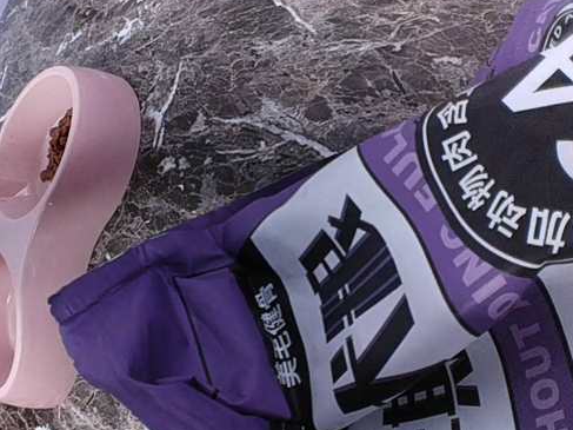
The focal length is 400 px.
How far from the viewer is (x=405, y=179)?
0.081 m

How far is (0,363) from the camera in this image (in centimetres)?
29.0

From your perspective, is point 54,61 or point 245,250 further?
point 54,61

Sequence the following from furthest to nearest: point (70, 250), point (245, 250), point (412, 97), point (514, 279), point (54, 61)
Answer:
point (54, 61) → point (70, 250) → point (412, 97) → point (245, 250) → point (514, 279)

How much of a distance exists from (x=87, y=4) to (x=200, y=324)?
42.3cm

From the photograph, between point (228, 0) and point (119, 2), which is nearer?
point (228, 0)

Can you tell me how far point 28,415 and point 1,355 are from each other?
0.206ft

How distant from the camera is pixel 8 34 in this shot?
0.465 metres

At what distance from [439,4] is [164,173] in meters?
0.209

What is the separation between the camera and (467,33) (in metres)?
0.198

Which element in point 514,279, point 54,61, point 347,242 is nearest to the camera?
point 514,279

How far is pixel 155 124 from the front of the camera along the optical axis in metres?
0.280

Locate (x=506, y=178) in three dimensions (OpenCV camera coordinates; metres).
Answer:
(0.039, -0.007, 0.064)

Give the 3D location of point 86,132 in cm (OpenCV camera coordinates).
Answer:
(-13.7, -5.8, 25.0)

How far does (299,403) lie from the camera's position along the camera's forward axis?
9.4 centimetres

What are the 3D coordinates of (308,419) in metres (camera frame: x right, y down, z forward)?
(0.006, 0.050, 0.091)

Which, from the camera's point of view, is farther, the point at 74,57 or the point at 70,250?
the point at 74,57

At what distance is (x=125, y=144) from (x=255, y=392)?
23.4 cm

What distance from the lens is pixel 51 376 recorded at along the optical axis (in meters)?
0.256

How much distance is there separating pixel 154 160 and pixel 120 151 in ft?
0.090

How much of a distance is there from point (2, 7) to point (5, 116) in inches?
12.46

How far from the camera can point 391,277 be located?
80 millimetres

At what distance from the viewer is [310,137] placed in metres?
0.226
